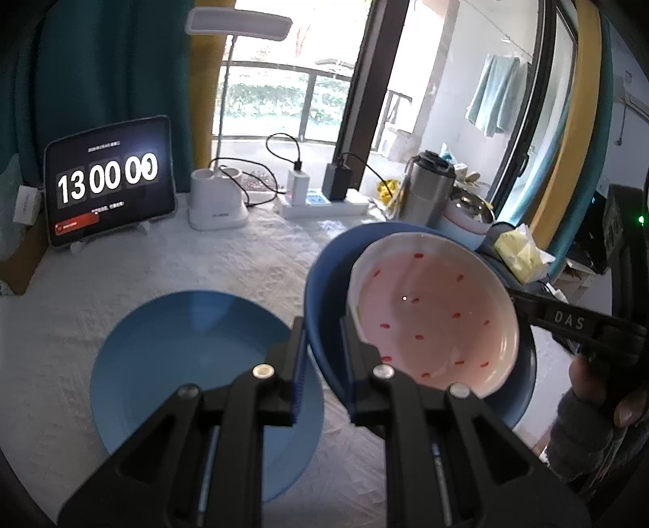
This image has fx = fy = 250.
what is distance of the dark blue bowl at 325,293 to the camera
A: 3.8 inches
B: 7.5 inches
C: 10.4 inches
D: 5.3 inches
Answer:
D
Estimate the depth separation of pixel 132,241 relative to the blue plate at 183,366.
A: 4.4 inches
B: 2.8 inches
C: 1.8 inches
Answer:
A
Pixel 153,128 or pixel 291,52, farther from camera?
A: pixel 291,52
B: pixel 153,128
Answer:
A
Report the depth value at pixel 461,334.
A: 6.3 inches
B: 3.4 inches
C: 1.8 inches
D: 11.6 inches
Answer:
A
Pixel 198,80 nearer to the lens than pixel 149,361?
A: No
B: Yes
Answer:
A
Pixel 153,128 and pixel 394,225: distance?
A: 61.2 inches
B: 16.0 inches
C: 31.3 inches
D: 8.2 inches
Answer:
B
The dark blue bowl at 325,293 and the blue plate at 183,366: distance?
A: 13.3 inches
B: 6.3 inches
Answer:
B
